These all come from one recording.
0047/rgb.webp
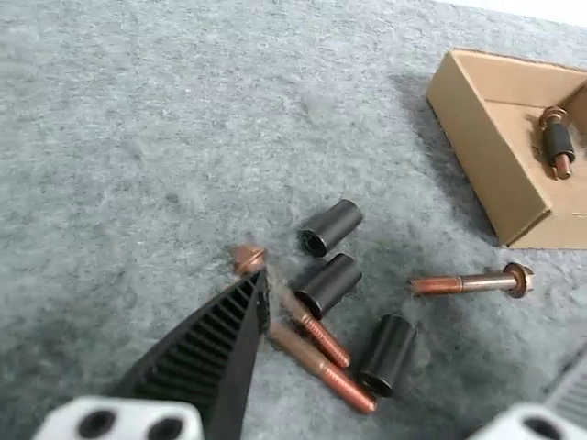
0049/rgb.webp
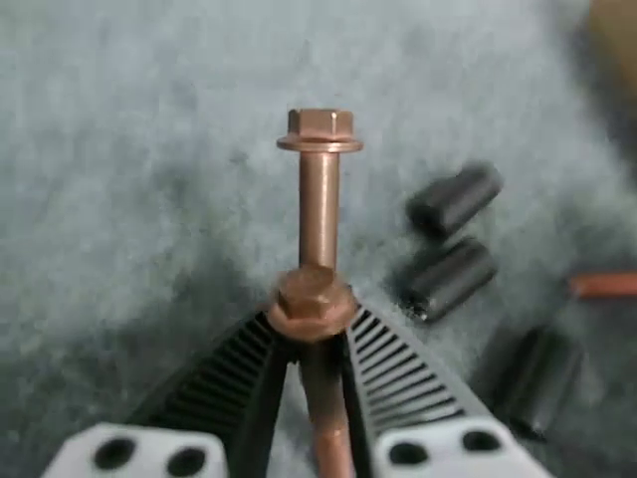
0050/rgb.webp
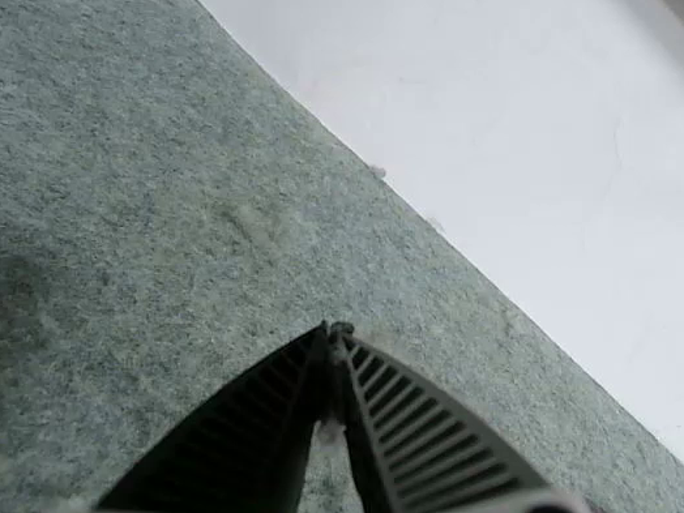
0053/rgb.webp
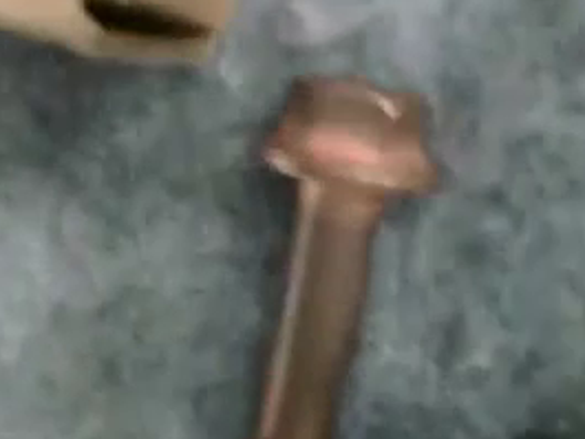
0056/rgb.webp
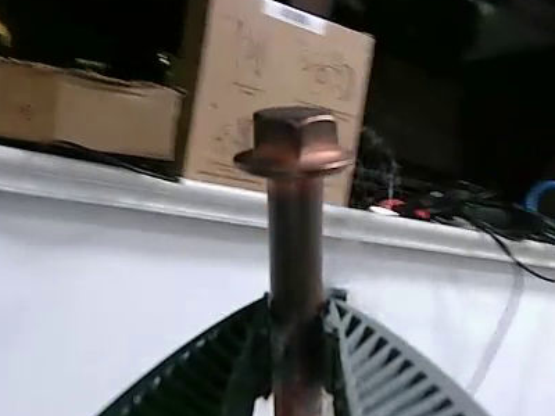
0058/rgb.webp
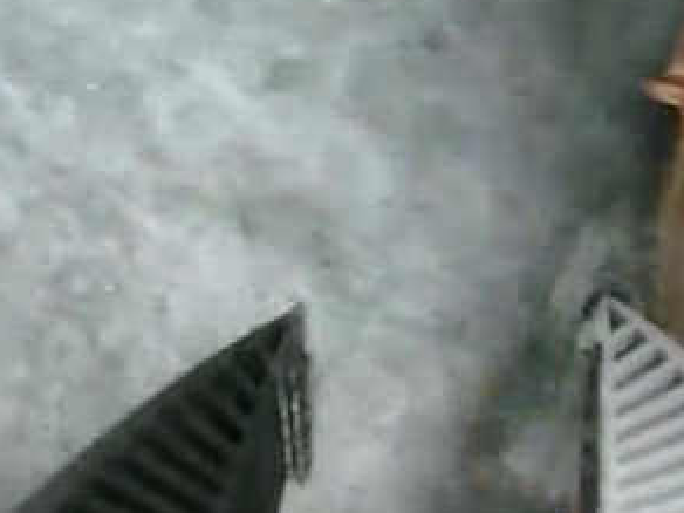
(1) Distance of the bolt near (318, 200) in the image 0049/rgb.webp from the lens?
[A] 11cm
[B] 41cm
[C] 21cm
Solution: A
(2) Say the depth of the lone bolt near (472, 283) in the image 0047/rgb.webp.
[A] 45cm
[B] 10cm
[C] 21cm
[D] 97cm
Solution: C
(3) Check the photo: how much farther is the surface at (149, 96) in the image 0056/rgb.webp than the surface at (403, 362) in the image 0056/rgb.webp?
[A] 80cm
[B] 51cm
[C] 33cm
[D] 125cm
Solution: C
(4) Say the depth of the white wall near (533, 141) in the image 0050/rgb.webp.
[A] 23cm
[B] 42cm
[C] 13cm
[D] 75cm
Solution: B
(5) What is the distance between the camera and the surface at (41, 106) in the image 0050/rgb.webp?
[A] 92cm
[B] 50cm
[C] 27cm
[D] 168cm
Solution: C
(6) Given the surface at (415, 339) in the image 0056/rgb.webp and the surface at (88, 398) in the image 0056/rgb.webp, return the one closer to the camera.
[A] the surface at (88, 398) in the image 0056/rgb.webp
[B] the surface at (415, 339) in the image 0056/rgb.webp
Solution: A
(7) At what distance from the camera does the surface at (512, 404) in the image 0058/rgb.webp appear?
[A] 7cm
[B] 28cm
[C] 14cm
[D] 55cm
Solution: C
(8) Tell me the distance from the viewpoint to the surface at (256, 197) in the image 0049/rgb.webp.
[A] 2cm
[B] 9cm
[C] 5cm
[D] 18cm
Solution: D
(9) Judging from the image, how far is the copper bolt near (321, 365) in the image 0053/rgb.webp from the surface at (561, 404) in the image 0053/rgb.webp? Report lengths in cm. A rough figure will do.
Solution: 3cm
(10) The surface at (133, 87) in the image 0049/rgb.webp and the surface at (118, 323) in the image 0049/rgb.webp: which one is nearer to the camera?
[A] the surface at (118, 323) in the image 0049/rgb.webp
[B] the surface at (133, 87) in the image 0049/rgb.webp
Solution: A
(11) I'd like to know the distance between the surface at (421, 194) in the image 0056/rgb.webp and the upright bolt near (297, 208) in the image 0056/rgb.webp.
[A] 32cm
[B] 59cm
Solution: B
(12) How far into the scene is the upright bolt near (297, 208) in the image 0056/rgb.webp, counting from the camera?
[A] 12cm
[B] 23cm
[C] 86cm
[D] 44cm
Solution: A
